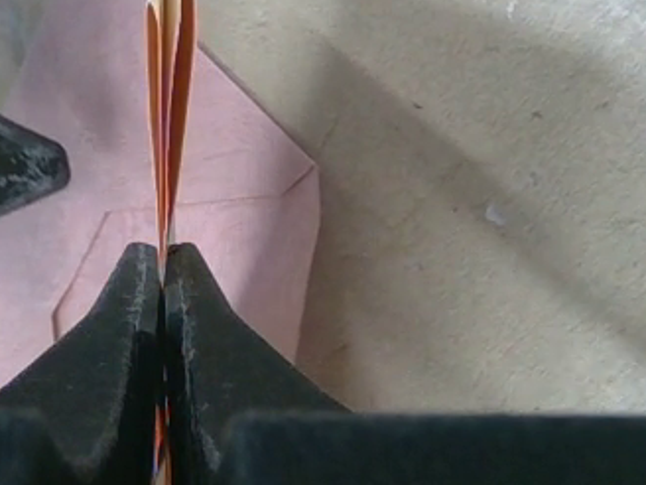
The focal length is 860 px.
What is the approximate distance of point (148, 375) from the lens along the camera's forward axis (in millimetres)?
111

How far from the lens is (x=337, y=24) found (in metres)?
0.193

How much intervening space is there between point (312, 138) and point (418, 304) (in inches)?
1.76

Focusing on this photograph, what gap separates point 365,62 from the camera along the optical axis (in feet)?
0.624

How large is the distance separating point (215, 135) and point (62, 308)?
9.0cm

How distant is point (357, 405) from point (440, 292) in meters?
0.036

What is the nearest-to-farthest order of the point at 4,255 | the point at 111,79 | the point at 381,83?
the point at 381,83
the point at 111,79
the point at 4,255

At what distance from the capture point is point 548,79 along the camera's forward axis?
16.8 cm

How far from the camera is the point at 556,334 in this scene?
175 mm

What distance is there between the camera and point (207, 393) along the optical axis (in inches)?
3.63

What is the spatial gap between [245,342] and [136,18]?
0.145 metres

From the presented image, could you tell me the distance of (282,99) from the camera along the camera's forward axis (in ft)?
0.671

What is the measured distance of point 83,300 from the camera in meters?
0.259

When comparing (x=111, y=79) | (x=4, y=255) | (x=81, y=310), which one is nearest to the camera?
(x=111, y=79)

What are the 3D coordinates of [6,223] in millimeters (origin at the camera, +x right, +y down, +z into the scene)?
(-108, -6, 280)

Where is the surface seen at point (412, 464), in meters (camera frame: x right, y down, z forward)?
(0.003, 0.009, 0.037)

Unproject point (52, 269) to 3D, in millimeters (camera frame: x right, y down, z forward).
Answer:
(-87, 9, 267)

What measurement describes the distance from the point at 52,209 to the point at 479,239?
143mm

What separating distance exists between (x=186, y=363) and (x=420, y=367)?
100 millimetres

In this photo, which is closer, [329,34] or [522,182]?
[522,182]

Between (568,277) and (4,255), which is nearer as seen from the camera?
(568,277)

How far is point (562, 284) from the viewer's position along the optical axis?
0.567 feet
